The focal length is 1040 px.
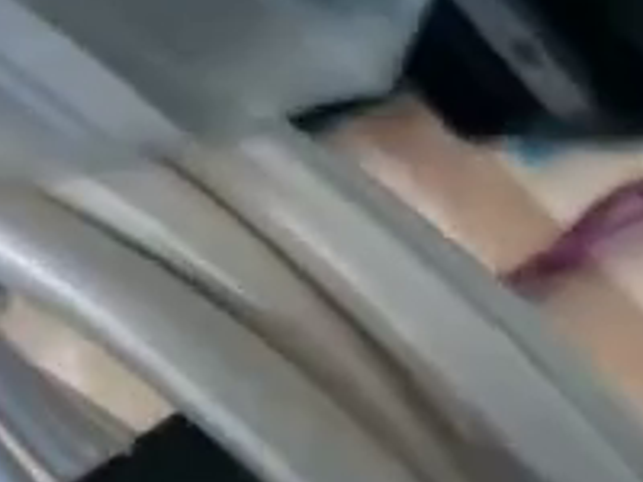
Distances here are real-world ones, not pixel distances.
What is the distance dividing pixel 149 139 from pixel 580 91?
103 millimetres

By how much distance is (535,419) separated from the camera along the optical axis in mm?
83

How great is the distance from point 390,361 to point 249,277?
0.043 feet

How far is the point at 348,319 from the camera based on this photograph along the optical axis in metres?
0.084

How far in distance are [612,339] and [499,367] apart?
14.30 inches

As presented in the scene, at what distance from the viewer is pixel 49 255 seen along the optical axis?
8.4cm

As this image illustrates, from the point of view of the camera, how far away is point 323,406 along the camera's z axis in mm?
81

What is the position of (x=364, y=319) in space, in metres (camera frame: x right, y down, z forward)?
(0.004, 0.006, 0.083)

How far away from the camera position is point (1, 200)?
0.085m

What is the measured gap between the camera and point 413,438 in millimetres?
83

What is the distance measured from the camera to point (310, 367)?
83mm

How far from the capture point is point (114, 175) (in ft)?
0.277

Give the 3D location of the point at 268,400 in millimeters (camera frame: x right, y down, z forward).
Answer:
(-4, 12, 80)

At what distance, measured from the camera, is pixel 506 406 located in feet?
0.271

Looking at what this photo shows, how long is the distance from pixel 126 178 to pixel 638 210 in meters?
0.424

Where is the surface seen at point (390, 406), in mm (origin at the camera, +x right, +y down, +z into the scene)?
(6, 13, 83)

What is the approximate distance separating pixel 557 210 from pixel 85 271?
0.425 m
